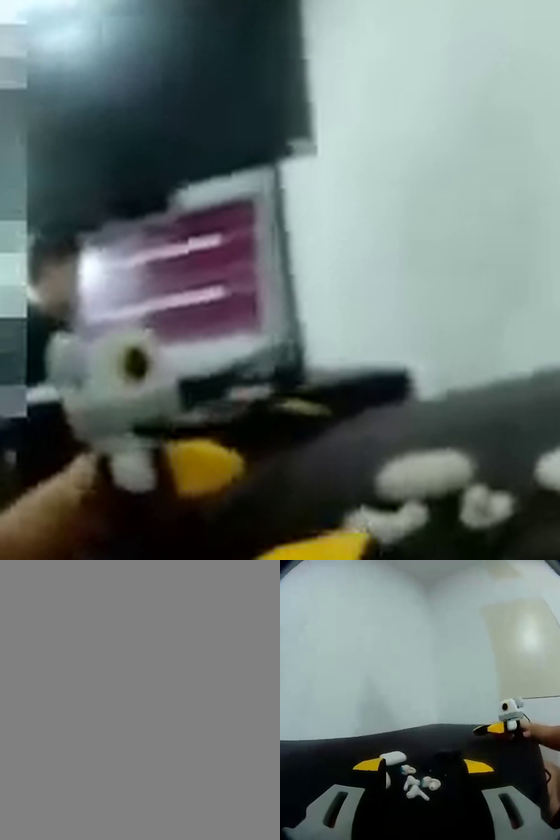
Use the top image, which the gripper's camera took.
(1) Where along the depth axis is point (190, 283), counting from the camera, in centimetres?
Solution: 90.8cm
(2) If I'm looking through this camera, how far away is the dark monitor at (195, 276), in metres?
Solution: 0.907m
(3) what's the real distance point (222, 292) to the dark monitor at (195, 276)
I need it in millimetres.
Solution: 58mm
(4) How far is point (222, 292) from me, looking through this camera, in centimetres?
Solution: 88.2cm
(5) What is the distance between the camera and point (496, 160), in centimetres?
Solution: 98.2cm
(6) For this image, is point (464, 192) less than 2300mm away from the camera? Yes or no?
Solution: yes
